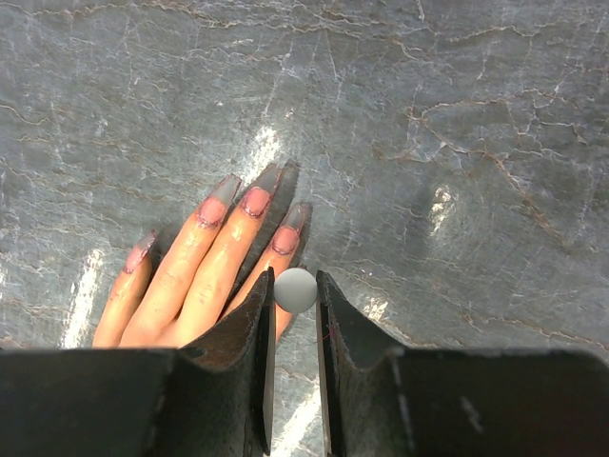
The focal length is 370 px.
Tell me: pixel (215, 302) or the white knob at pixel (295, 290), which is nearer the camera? The white knob at pixel (295, 290).
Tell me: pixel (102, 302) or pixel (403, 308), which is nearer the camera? Pixel (403, 308).
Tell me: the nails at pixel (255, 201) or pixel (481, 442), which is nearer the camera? Pixel (481, 442).
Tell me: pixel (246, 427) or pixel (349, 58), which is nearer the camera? Pixel (246, 427).
